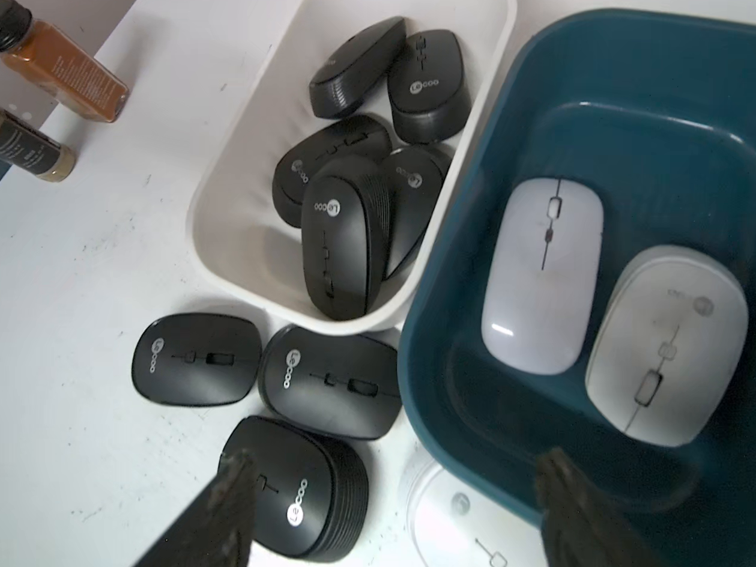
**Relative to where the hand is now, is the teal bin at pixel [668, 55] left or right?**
right

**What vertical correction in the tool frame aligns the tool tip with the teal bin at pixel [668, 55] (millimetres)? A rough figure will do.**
74 mm up

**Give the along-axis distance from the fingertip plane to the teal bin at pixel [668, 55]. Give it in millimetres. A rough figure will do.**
191 mm

